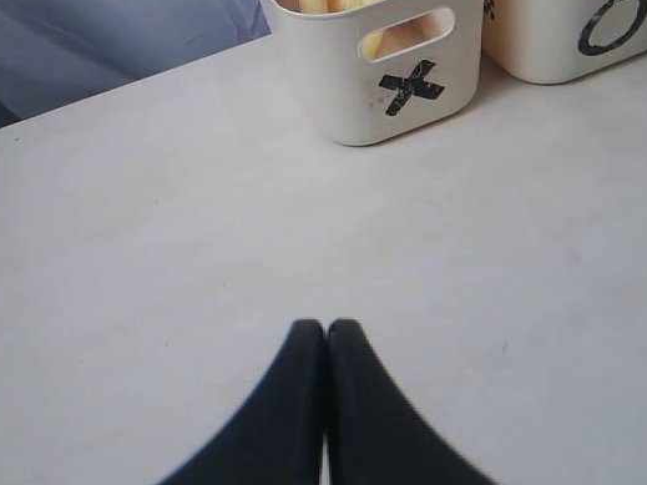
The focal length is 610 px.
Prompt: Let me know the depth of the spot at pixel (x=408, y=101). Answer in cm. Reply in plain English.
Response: The spot at pixel (x=408, y=101) is at a depth of 50.8 cm.

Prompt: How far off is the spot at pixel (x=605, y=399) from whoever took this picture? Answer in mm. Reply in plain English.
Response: Along the camera's viewing axis, the spot at pixel (x=605, y=399) is 371 mm out.

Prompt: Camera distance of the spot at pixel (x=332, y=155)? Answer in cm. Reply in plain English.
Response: In this image, the depth of the spot at pixel (x=332, y=155) is roughly 54.9 cm.

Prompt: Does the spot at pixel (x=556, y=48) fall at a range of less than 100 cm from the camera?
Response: Yes

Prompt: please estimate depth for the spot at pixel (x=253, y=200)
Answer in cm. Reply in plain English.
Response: The spot at pixel (x=253, y=200) has a depth from the camera of 53.4 cm.

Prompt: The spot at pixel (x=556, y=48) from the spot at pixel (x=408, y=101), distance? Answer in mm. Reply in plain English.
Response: A string stretched from the spot at pixel (x=556, y=48) to the spot at pixel (x=408, y=101) would measure 135 mm.

